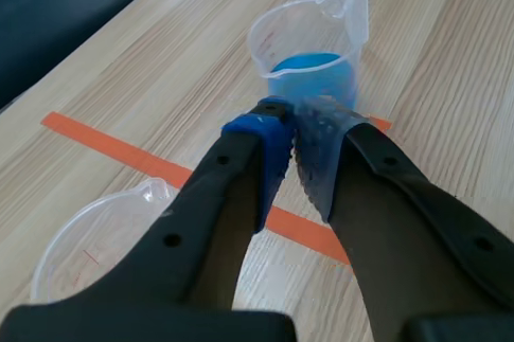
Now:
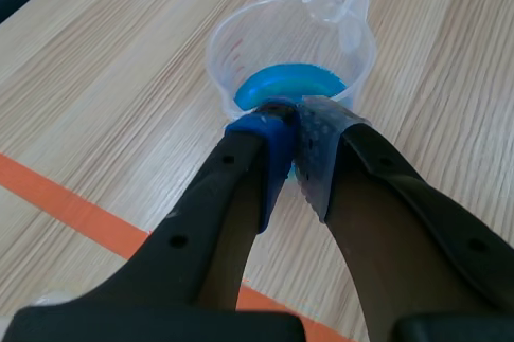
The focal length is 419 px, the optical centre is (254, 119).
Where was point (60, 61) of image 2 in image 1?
[134, 64]
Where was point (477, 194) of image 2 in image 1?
[455, 142]
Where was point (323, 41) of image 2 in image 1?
[333, 32]
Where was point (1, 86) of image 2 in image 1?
[90, 83]
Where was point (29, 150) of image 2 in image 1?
[114, 126]
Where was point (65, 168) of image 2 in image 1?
[142, 137]
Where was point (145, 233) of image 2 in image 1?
hidden
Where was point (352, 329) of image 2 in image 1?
hidden
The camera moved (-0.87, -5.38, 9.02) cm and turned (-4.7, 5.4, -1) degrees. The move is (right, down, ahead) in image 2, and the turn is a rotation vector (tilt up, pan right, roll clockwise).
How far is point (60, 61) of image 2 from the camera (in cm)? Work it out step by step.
Same point in image 1: (134, 64)
Lens distortion: small
With the camera's turn undone = (134, 64) rotated by (4.7, -5.4, 1) degrees = (89, 24)
Shift in y = 24 - 61 = -37 px
Pixels from centre = 24 - 119 = -95 px
Depth = (focal length * move down - pixels from centre * move ahead) / shift = (419 * (-5.38) - (-95) * 9.02) / (-37) = (-2254.22 - (-856.9)) / (-37) = -1397.32 / (-37) = 37.8 cm
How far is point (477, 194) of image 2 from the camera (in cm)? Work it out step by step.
Same point in image 1: (455, 142)
Lens distortion: small
With the camera's turn undone = (455, 142) rotated by (4.7, -5.4, 1) degrees = (408, 110)
Shift in y = 110 - 194 = -84 px
Pixels from centre = 110 - 119 = -9 px
Depth = (focal length * move down - pixels from centre * move ahead) / shift = (419 * (-5.38) - (-9) * 9.02) / (-84) = (-2254.22 - (-81.18)) / (-84) = -2173.04 / (-84) = 25.9 cm
